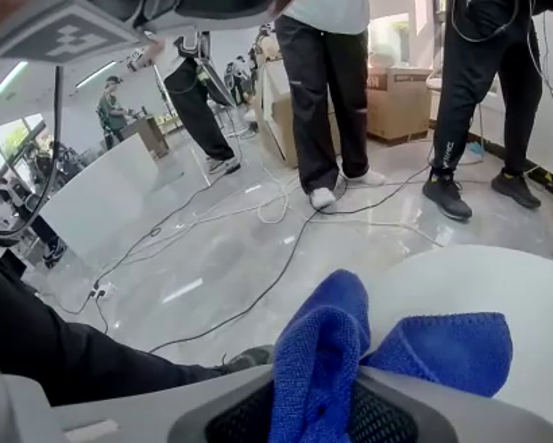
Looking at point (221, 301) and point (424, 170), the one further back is point (424, 170).
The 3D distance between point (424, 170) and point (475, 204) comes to 39.6 cm.
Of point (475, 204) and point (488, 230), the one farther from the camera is point (475, 204).
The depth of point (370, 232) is 77.8 cm.
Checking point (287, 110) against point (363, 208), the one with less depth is point (363, 208).
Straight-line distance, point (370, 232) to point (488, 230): 54.7 cm.
